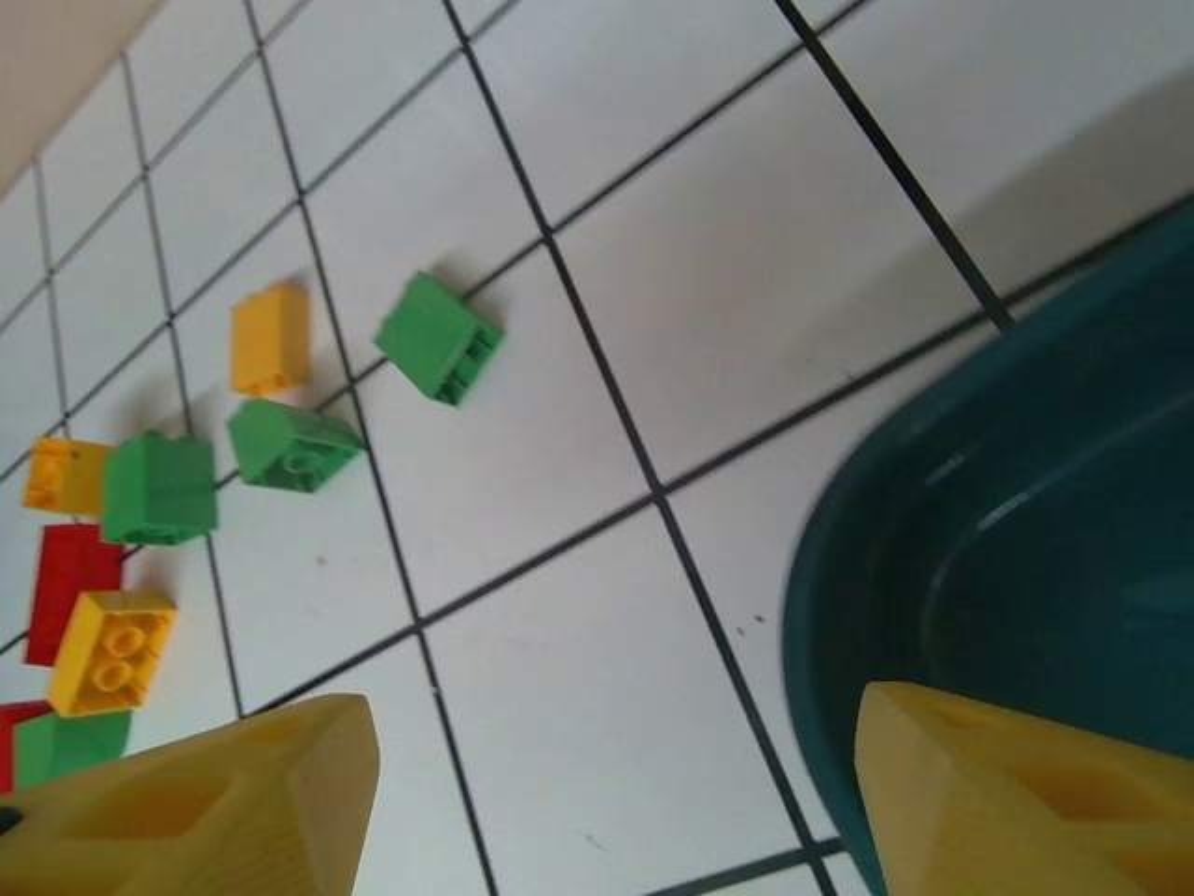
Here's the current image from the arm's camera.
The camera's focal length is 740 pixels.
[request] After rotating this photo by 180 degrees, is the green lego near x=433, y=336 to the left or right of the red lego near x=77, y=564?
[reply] left
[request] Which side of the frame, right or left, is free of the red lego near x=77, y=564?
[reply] right
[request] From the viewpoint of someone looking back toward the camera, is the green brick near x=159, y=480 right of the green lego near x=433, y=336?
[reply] yes
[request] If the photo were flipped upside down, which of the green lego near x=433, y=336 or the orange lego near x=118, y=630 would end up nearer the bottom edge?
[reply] the green lego
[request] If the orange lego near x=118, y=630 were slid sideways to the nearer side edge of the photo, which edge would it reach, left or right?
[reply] left
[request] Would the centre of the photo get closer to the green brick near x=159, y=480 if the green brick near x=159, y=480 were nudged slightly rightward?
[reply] yes
